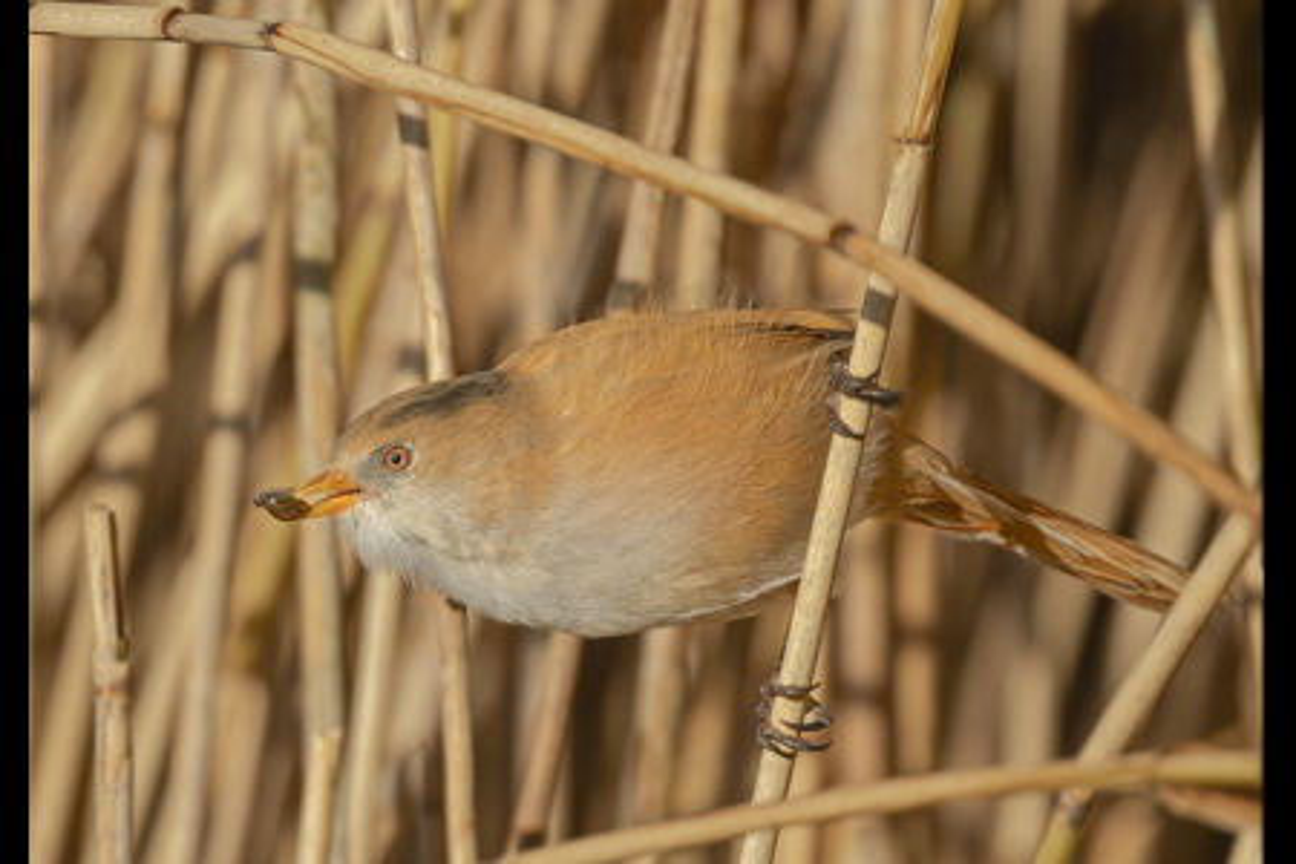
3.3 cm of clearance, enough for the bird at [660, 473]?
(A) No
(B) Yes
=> A
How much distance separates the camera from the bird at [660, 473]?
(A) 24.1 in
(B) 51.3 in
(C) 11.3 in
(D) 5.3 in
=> C
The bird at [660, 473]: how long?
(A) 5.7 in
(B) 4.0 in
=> A
